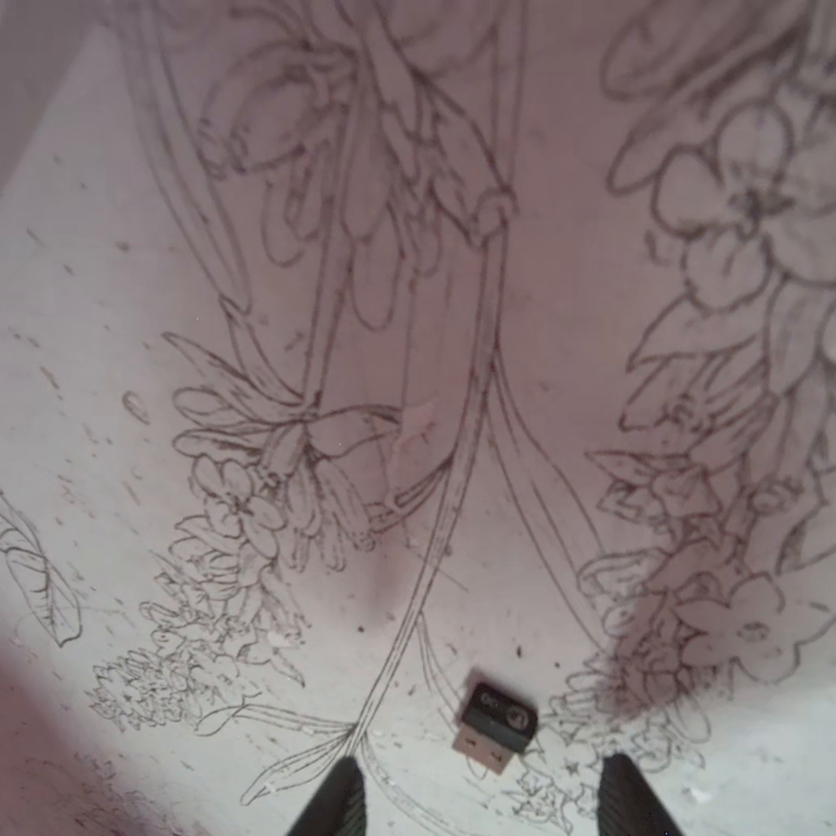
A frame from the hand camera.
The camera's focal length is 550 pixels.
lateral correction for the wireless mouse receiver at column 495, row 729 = 0.2 centimeters to the right
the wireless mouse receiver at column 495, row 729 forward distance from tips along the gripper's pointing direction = 1.9 centimeters
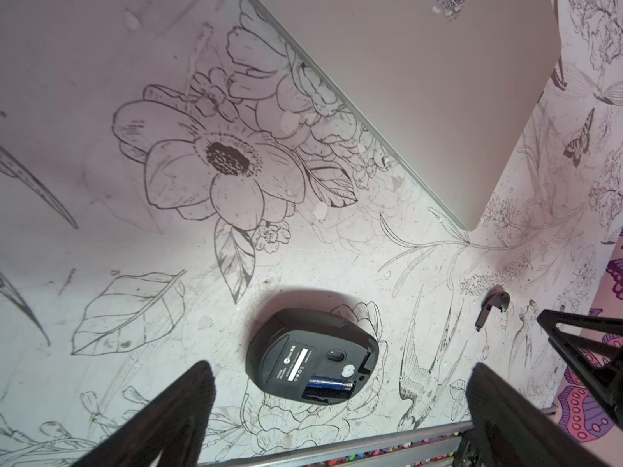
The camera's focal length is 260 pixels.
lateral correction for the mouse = 1.7 centimeters to the left
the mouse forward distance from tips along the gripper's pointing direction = 5.7 centimeters
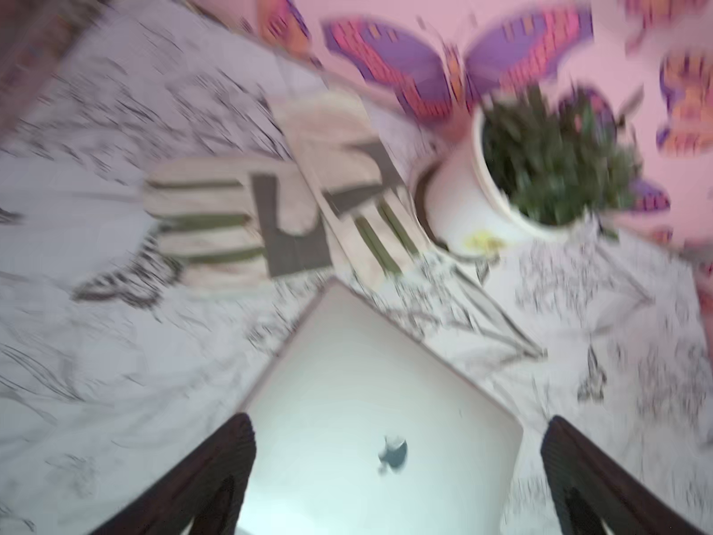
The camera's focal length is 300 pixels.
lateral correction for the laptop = 4.5 centimeters to the left
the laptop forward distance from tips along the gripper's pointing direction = 15.1 centimeters
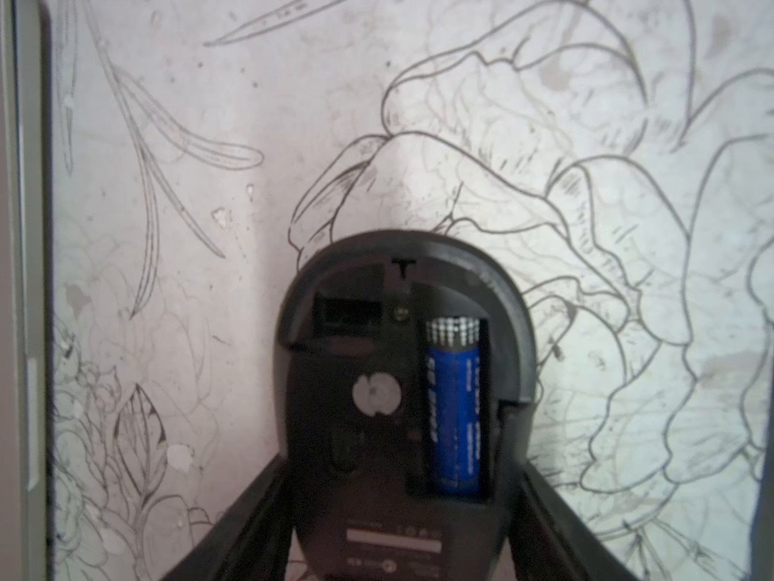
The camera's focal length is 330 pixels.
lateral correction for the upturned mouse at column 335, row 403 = 1.4 centimeters to the left
